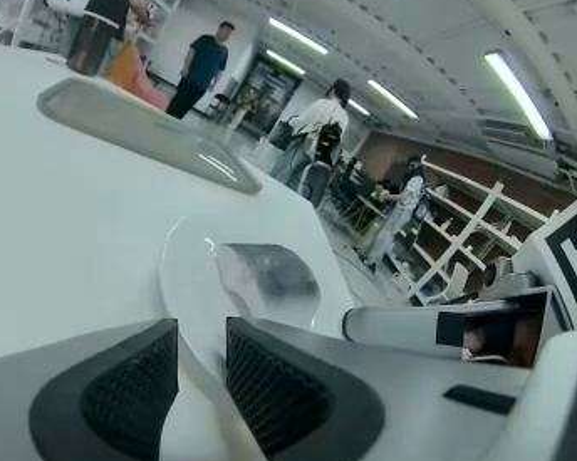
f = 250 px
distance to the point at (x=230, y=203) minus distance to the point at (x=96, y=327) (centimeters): 22.2
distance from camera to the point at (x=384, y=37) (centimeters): 321.8
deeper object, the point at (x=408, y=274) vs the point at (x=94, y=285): point at (x=408, y=274)
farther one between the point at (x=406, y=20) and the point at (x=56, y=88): point at (x=406, y=20)
